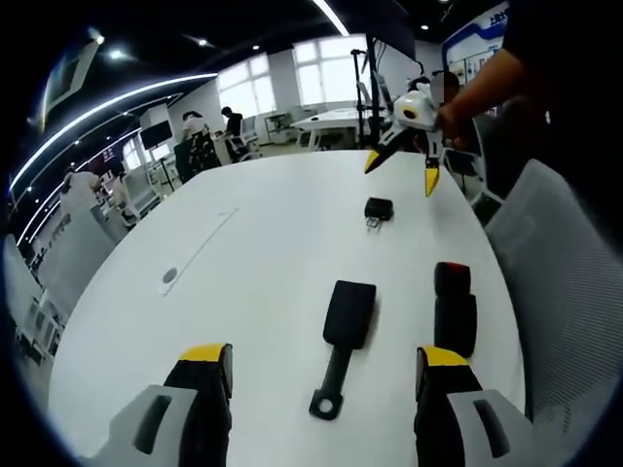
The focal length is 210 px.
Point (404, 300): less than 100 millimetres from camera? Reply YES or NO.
NO
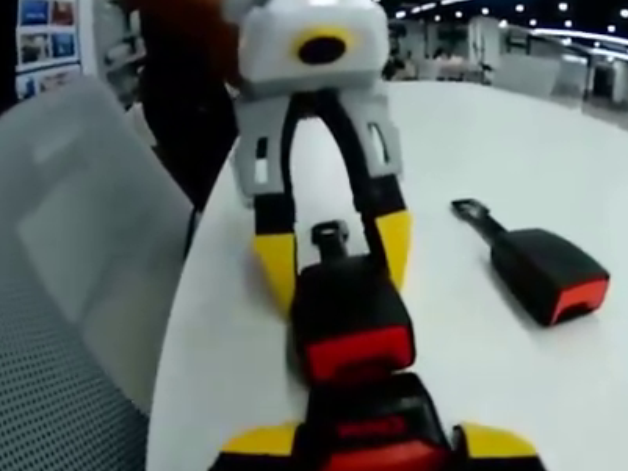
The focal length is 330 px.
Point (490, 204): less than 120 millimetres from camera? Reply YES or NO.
NO
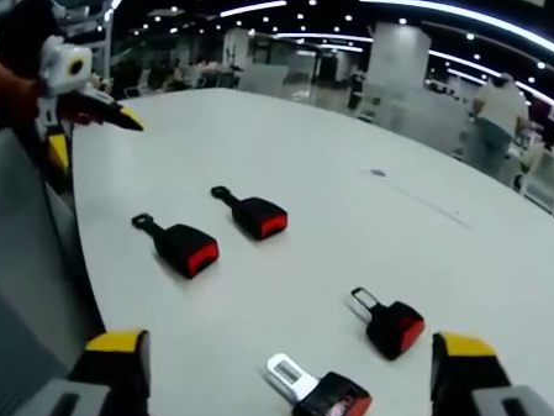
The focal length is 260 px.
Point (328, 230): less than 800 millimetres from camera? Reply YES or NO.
YES
